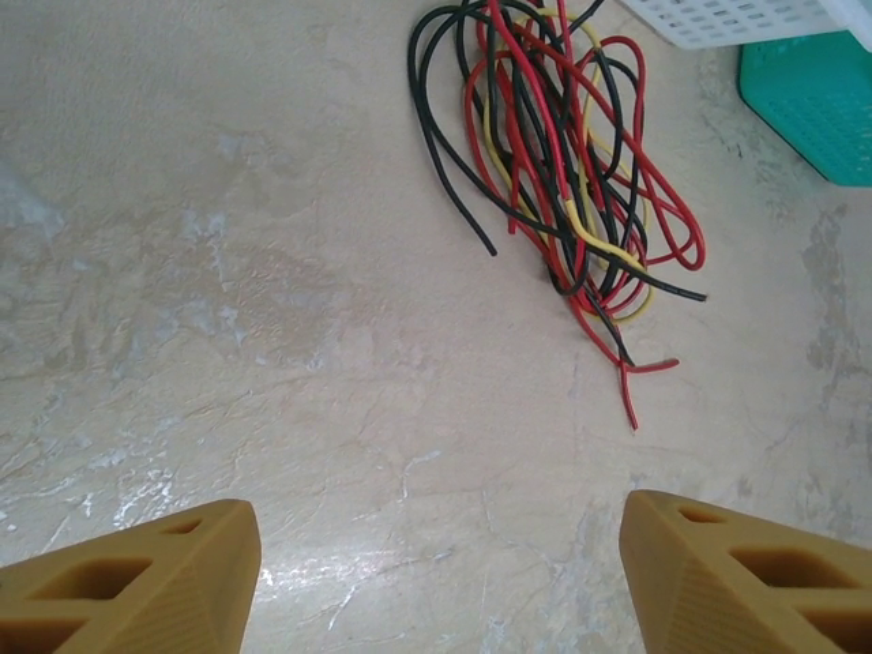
Reading the photo right to left like a line of Arabic text, do you come to the teal basket @ (807, 85) after or before the photo's centre?
Answer: Before
To get rid of the part of the teal basket @ (807, 85) with a single half-width crop, which side should I cut away, right or left?
Answer: Right
